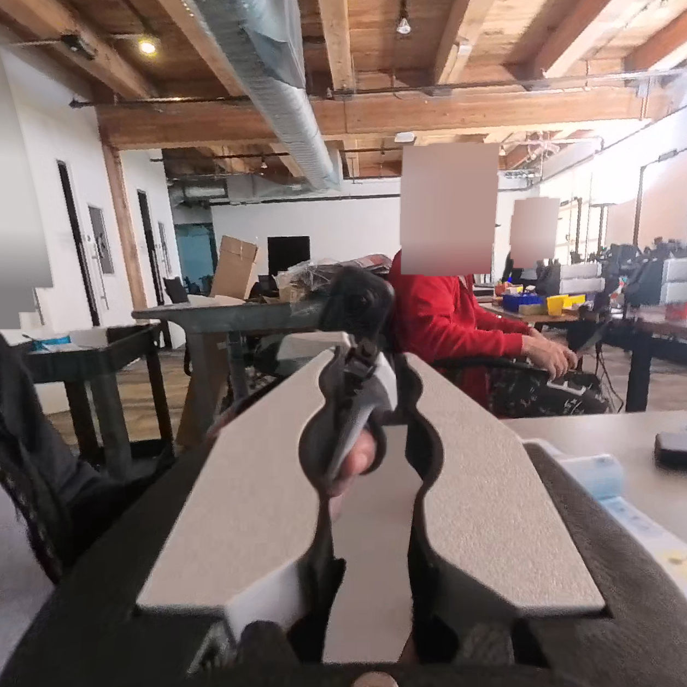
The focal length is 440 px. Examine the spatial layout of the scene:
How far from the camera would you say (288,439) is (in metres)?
0.094

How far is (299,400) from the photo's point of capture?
10.8 cm

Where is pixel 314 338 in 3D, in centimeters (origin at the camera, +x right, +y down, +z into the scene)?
(-1.1, 0.0, 19.5)

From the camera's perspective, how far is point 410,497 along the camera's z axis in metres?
0.442

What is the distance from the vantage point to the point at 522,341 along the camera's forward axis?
123.8 cm

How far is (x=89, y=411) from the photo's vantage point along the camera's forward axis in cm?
225.4

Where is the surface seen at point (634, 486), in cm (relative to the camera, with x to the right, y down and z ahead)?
(30.4, 15.2, 42.0)

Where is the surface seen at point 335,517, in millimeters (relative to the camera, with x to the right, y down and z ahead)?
(-6, 158, 374)

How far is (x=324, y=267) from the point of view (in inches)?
73.53

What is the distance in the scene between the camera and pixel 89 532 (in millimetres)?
344

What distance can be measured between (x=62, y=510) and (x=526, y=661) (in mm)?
340

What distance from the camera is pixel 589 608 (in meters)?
0.057

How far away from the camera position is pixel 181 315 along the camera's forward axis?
197.2 cm
